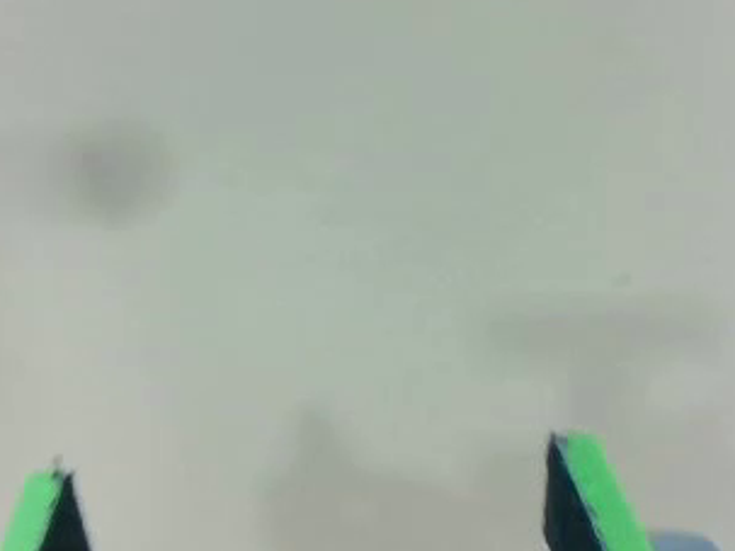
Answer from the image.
* **more remote of the point at (566, 540) and the point at (379, 78):** The point at (379, 78).
* **distance the point at (224, 285) to the point at (212, 486):** 72 mm.
* **the point at (212, 486) observed depth:** 305 mm.
* **d(the point at (566, 540), the point at (379, 78)):** 201 mm.
* **camera range to the point at (231, 406):** 303 mm.
